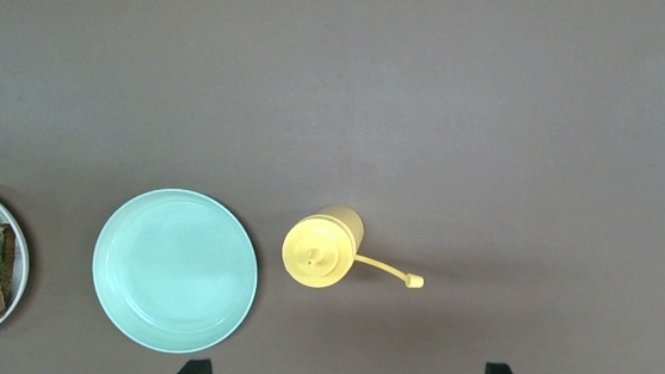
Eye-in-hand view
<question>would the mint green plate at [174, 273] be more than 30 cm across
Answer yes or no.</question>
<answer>no</answer>
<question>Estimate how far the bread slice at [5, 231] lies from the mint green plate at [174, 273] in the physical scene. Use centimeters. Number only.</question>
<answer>21.1</answer>
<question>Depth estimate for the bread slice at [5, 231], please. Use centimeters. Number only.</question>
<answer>55.7</answer>
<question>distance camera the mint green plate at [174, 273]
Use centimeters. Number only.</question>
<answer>56.6</answer>
